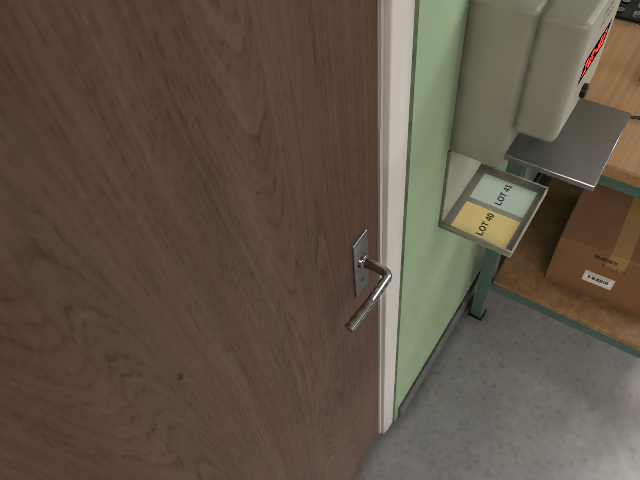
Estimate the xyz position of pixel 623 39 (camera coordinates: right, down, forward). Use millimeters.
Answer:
(783, -517, 1471)

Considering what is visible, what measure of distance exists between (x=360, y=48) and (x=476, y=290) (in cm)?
136.6

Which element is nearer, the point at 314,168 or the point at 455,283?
the point at 314,168

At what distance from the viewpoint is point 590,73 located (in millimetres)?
921

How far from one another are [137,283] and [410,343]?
1104 mm

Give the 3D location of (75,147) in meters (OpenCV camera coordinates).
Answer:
(-0.157, -0.059, 0.366)

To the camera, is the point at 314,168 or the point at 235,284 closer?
the point at 235,284

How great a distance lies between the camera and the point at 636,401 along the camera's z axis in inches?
69.37

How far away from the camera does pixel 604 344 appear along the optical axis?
1.883 metres

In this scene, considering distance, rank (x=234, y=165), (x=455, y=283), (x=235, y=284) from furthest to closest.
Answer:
(x=455, y=283)
(x=235, y=284)
(x=234, y=165)

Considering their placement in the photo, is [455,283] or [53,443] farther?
[455,283]

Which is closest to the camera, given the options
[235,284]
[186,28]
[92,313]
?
[186,28]

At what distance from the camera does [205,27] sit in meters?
0.420

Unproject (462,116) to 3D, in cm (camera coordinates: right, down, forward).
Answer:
(23.8, -20.6, 95.2)

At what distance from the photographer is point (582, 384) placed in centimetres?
180.8

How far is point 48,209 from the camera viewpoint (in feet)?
1.208

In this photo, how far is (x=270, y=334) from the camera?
0.750 meters

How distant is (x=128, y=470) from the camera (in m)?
0.586

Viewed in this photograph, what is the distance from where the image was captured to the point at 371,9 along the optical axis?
62.1cm

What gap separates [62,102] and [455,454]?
1.647 meters

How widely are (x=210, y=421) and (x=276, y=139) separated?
1.195ft

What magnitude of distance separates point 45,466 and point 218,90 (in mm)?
341

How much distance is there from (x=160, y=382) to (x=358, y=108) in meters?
0.387
